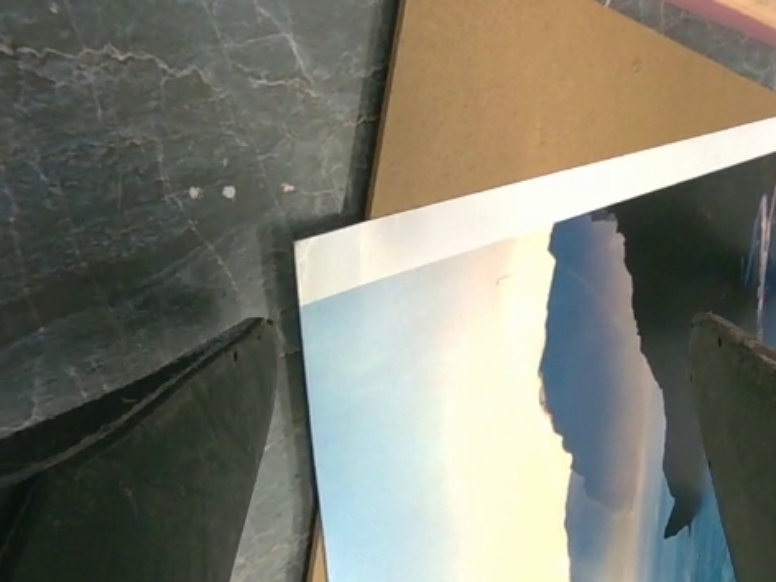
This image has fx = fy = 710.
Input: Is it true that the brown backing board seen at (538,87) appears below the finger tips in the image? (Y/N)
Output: N
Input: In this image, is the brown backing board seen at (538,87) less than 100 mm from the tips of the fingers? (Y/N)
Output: Y
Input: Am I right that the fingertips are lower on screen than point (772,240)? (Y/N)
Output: Y
